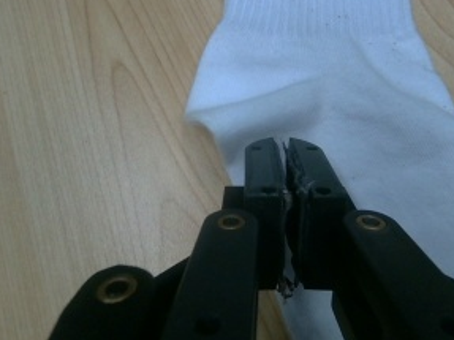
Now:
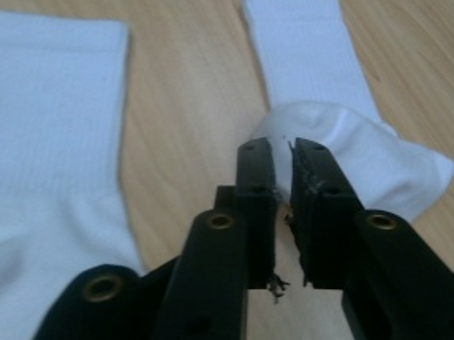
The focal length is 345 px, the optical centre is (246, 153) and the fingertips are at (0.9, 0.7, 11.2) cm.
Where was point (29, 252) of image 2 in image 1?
[325, 96]
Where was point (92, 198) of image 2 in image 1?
[387, 41]
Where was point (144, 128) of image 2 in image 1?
out of view
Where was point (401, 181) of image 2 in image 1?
out of view
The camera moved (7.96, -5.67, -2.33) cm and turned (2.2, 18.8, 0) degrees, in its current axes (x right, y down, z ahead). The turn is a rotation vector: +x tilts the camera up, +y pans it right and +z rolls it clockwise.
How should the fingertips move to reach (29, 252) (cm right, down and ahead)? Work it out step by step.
Same point in image 1: (325, 96)
Lens distortion: small
Corrected for the turn = (325, 96) rotated by (-2.2, -18.8, 0) degrees = (210, 111)
Disparity in x = 210 − 29 = 181 px
Pixels from centre = 210 − 246 = -36 px
Depth = (focal length × move right − pixels from centre × move ahead) ÷ disparity = (345 × 7.96 − (-36) × (-2.33)) ÷ 181 = (2746.2 − 83.88) ÷ 181 = 2662.32 ÷ 181 = 14.7 cm
Right of the camera = (x − centre x) × depth ÷ focal length = (29 − 246) × 14.7 ÷ 345 = -9.2 cm
Down from the camera = (y − centre y) × depth ÷ focal length = (252 − 153) × 14.7 ÷ 345 = 4.2 cm
From the fingertips = (right, down, depth) − fingertips = (-9.2, 4.2, 14.7) − (0.9, 0.7, 11.2) = (-10.1, 3.5, 3.5) cm
Would closing now pinch that exact spot? no
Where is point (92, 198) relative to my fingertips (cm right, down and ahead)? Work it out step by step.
Same point in image 1: (387, 41)
Lens distortion: small
Corrected for the turn = (387, 41) rotated by (-2.2, -18.8, 0) degrees = (266, 63)
Disparity in x = 266 − 92 = 174 px
Pixels from centre = 266 − 246 = 20 px
Depth = (focal length × move right − pixels from centre × move ahead) ÷ disparity = (345 × 7.96 − 20 × (-2.33)) ÷ 174 = (2746.2 − (-46.6)) ÷ 174 = 2792.8 ÷ 174 = 16.1 cm
Right of the camera = (x − centre x) × depth ÷ focal length = (92 − 246) × 16.1 ÷ 345 = -7.2 cm
Down from the camera = (y − centre y) × depth ÷ focal length = (198 − 153) × 16.1 ÷ 345 = 2.1 cm
From the fingertips = (right, down, depth) − fingertips = (-7.2, 2.1, 16.1) − (0.9, 0.7, 11.2) = (-8.1, 1.4, 4.9) cm
Would closing now pinch that exact spot? no
